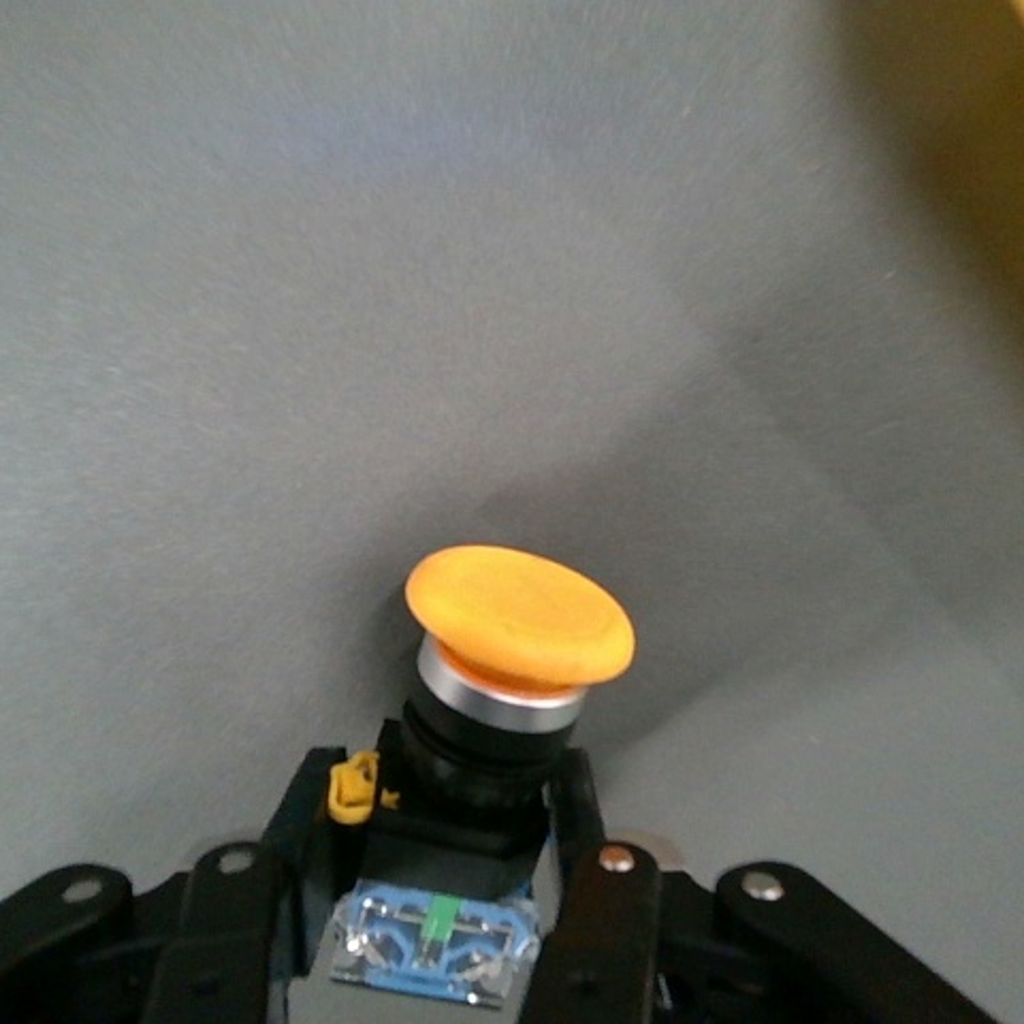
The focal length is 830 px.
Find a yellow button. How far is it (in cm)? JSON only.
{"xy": [513, 617], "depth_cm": 13.4}
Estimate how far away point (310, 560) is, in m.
0.17
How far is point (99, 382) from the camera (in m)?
0.15
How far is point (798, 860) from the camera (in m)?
0.20
